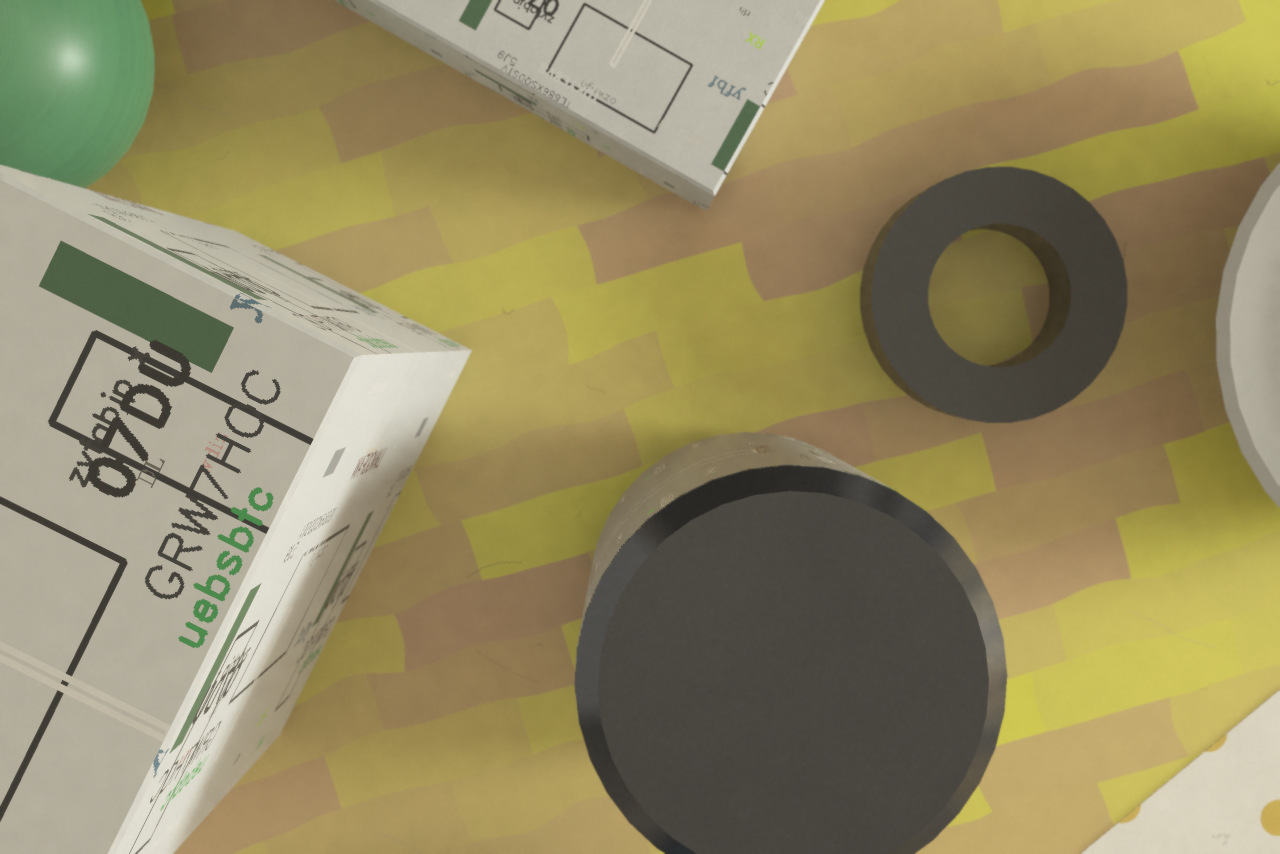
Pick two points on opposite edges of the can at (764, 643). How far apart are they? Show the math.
True size ≈ 7.2 cm
Edge pixels: (578, 643), (1003, 643)
Apparent size = 1003 - 578 = 425 px
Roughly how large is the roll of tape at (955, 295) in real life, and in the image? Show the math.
True size ≈ 5.9 cm
Edge pixels: (860, 295), (1126, 295)
Apparent size = 1126 - 860 = 266 px
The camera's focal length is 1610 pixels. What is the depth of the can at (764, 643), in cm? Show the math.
Distance = focal length · true size / apparent size = 1610 · 7.2 / 425 = 27.3 cm
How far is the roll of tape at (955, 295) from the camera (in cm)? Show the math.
Distance = focal length · true size / apparent size = 1610 · 5.9 / 266 = 35.7 cm
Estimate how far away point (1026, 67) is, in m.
0.375
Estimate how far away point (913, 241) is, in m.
0.358
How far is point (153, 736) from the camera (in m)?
0.226
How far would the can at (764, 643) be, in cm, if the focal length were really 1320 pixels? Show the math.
Distance = focal length · true size / apparent size = 1320 · 7.2 / 425 = 22.4 cm
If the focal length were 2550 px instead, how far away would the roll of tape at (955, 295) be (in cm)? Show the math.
Distance = focal length · true size / apparent size = 2550 · 5.9 / 266 = 56.6 cm
